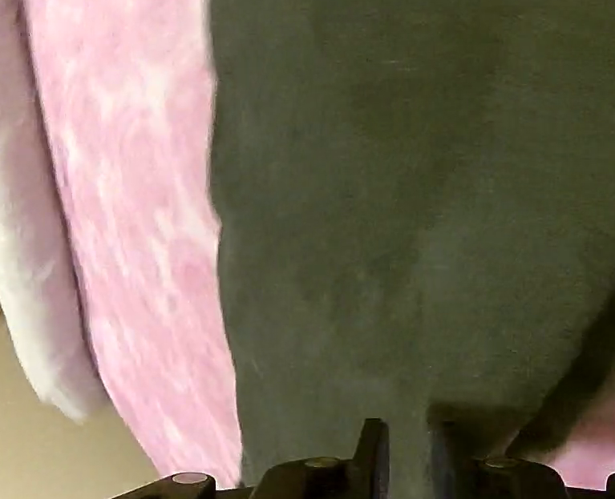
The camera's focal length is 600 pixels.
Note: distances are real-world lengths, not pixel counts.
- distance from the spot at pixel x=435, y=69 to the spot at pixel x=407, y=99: 1.3 cm.
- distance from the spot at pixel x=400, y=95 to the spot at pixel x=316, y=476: 9.5 cm.
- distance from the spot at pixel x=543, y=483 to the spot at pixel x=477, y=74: 8.7 cm.
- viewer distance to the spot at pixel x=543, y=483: 8.3 cm.
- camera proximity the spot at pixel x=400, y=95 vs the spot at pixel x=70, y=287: The spot at pixel x=400, y=95.
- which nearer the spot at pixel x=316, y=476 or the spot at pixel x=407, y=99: The spot at pixel x=316, y=476.
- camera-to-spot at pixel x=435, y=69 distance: 13.4 cm.
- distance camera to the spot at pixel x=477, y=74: 12.5 cm.
